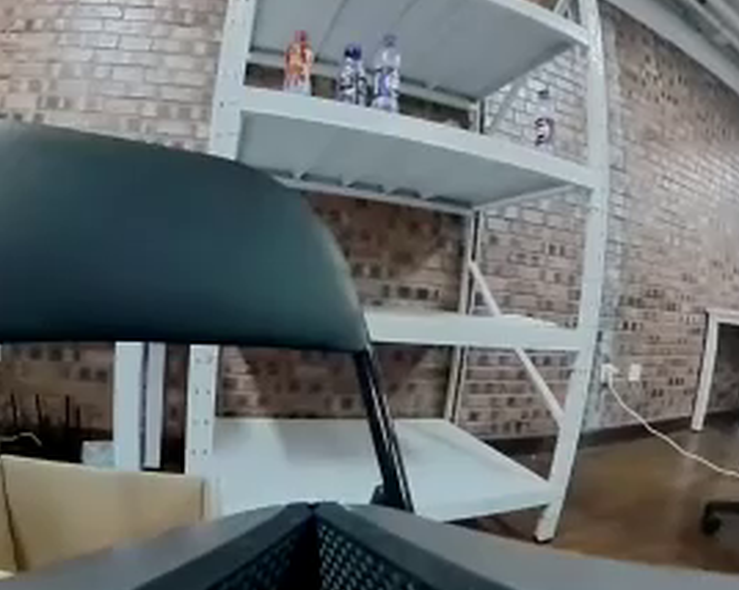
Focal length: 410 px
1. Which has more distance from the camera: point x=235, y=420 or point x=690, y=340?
Ranking point x=690, y=340 and point x=235, y=420 by depth, the farther comes out as point x=690, y=340.
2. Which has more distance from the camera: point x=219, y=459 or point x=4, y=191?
Ranking point x=4, y=191 and point x=219, y=459 by depth, the farther comes out as point x=219, y=459.
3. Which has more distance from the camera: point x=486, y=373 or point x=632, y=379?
Ranking point x=632, y=379 and point x=486, y=373 by depth, the farther comes out as point x=632, y=379.
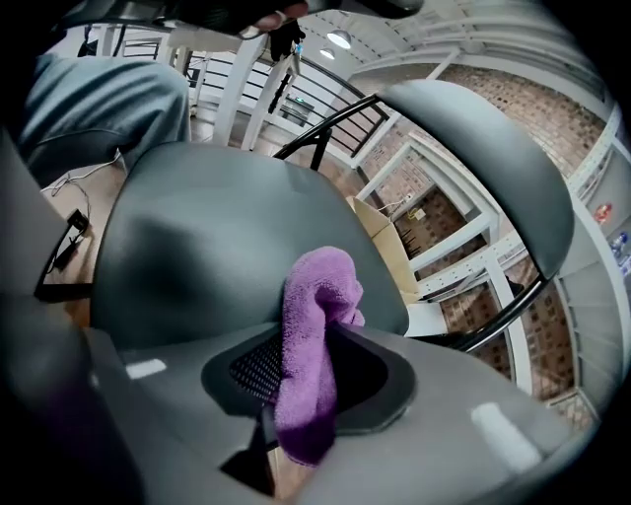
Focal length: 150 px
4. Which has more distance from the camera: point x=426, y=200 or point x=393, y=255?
Ranking point x=393, y=255 and point x=426, y=200 by depth, the farther comes out as point x=426, y=200.
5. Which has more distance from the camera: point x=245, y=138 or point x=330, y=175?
Ranking point x=330, y=175 and point x=245, y=138 by depth, the farther comes out as point x=330, y=175.
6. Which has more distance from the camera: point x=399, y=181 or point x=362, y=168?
Ranking point x=362, y=168 and point x=399, y=181 by depth, the farther comes out as point x=362, y=168.
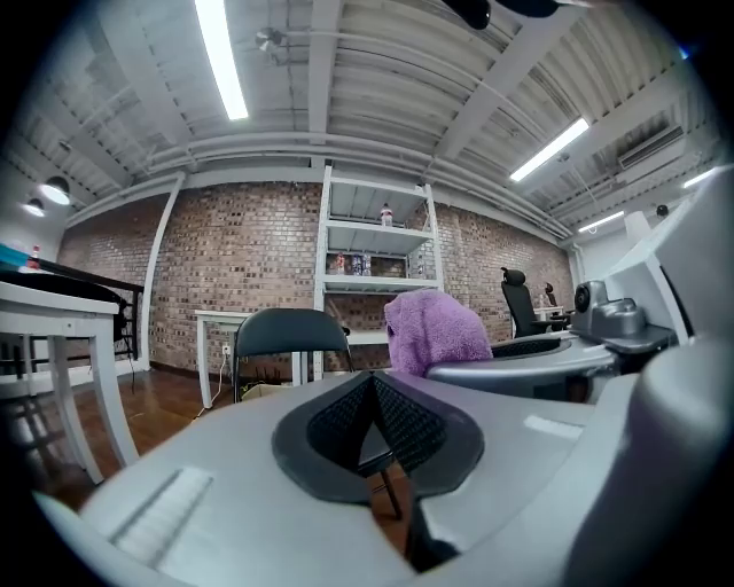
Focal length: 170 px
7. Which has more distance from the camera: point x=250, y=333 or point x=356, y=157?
Ranking point x=356, y=157 and point x=250, y=333 by depth, the farther comes out as point x=356, y=157.
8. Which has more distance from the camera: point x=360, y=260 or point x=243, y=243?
Ranking point x=243, y=243 and point x=360, y=260 by depth, the farther comes out as point x=243, y=243.
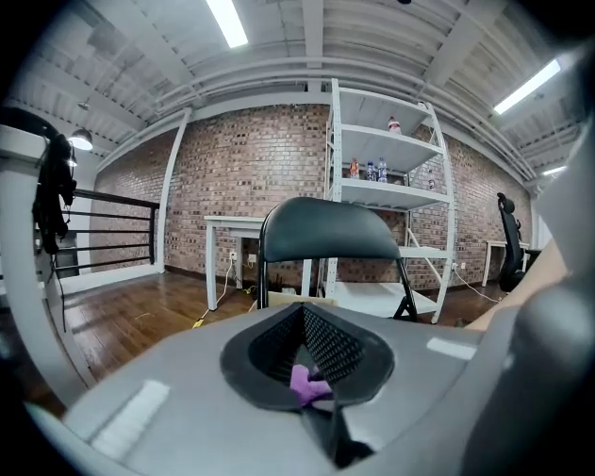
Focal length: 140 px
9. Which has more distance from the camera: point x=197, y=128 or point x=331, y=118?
Ranking point x=331, y=118 and point x=197, y=128 by depth, the farther comes out as point x=197, y=128.
